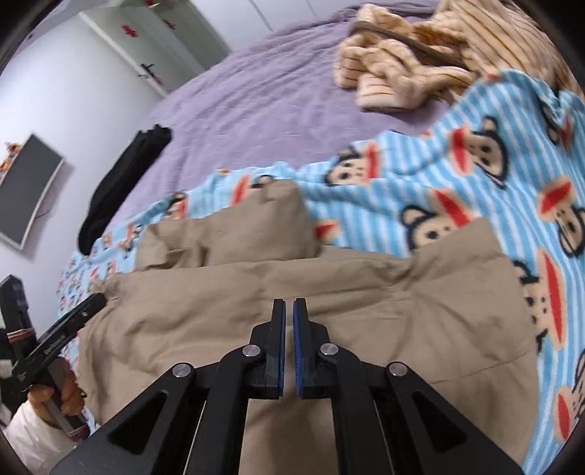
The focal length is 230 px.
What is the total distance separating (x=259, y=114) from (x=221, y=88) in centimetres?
35.0

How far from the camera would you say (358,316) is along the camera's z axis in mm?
128

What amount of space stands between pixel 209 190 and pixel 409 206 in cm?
27.3

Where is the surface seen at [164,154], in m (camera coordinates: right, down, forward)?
(-0.347, -0.271, 0.526)

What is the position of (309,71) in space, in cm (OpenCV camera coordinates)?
(5.6, -44.0, 42.2)

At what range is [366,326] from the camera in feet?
0.396

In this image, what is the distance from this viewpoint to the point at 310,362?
0.074 meters

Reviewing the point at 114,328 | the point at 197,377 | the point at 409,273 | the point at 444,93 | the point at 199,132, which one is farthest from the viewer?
the point at 199,132

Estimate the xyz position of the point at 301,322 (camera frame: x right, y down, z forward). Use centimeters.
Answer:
(0.7, 3.3, 9.6)

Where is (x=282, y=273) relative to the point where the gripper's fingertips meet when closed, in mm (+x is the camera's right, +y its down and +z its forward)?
(-4, -20, 21)

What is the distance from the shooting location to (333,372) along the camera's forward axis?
2.67 inches

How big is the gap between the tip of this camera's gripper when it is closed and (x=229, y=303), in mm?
43

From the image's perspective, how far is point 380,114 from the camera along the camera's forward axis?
9.80 inches

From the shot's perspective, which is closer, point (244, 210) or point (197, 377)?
point (197, 377)

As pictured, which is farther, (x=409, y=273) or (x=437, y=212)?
(x=437, y=212)

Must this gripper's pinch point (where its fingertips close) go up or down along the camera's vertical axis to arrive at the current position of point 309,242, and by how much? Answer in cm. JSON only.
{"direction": "up", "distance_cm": 4.2}

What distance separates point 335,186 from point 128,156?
0.729 m

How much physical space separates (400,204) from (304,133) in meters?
0.207

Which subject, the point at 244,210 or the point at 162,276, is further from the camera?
the point at 244,210

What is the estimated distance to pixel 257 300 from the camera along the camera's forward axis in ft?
0.482

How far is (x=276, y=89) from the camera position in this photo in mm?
425

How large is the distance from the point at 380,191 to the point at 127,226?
1.595 feet

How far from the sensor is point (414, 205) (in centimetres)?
18.0

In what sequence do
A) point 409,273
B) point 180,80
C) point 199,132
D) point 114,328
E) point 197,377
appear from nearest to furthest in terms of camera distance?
point 197,377, point 409,273, point 114,328, point 199,132, point 180,80

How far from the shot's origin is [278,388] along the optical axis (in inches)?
2.52

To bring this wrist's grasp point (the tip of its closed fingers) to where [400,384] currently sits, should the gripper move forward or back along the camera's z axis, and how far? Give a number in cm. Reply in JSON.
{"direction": "back", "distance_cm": 7.3}

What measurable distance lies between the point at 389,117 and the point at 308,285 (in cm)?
25.6
